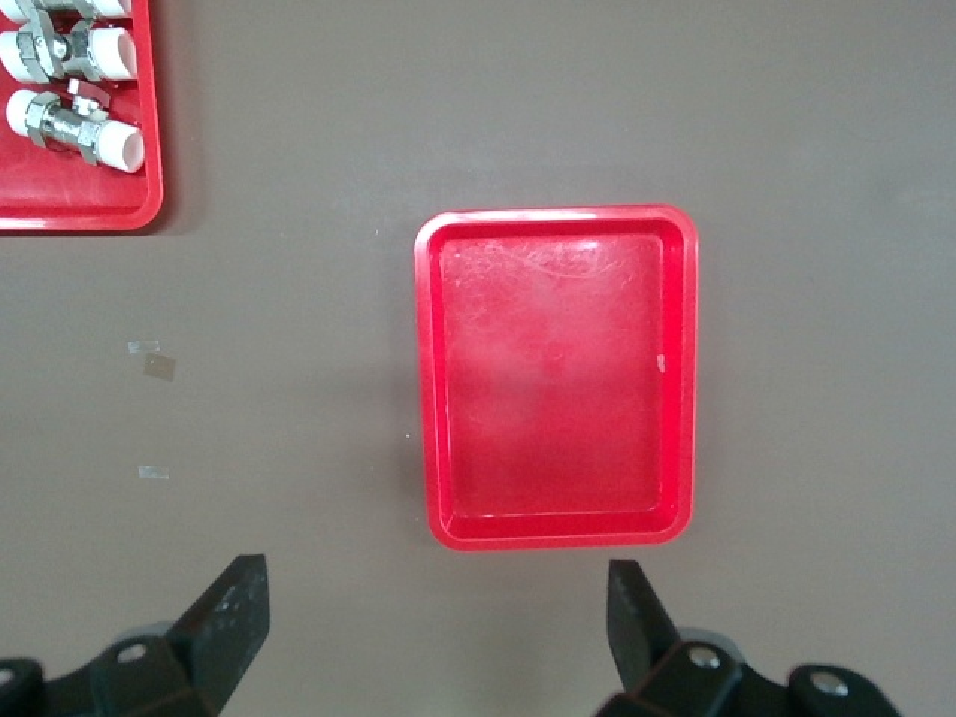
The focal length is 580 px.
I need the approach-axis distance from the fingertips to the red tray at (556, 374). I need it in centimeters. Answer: 42.4
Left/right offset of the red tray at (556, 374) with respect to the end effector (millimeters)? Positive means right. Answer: 90
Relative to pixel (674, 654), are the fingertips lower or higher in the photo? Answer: higher
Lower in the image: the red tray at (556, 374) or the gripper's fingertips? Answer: the gripper's fingertips
